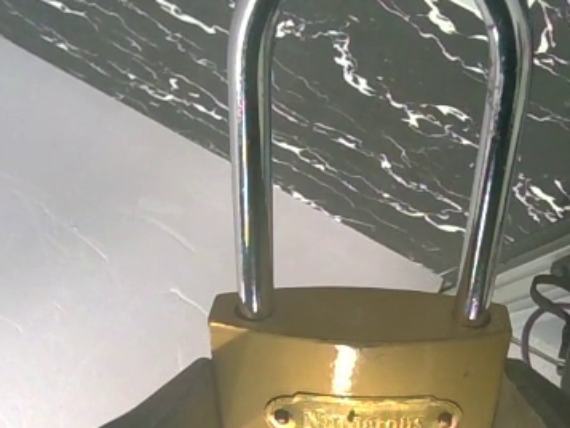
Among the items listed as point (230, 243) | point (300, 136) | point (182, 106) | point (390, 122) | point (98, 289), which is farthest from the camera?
point (230, 243)

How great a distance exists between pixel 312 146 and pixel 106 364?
31.4 cm

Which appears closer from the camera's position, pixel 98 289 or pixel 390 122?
pixel 390 122

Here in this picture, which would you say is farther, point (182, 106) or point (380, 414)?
point (182, 106)

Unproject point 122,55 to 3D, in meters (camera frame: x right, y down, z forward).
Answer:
(-0.143, -0.141, 0.662)

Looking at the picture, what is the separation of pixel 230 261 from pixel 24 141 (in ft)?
0.817

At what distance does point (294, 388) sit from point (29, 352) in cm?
65.0

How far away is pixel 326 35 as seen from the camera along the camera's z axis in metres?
0.506

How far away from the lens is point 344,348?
124 millimetres

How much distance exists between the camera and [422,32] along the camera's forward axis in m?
0.456

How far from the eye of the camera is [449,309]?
13.2cm

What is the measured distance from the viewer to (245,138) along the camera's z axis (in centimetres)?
11.7

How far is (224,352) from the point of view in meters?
0.131

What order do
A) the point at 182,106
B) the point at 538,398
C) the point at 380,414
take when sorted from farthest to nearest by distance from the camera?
the point at 182,106, the point at 380,414, the point at 538,398

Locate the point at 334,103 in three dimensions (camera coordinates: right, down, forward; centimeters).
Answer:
(4.2, -8.9, 57.3)

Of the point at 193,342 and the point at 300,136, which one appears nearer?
the point at 300,136

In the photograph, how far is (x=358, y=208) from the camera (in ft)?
2.361

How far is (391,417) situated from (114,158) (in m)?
0.705

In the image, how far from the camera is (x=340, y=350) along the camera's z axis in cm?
12.5

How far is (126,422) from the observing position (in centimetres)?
10.6

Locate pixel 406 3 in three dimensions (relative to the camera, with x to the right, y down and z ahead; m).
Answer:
(0.077, -0.130, 0.440)

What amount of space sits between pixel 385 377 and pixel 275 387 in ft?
0.070

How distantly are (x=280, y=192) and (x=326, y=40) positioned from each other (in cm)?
31.4
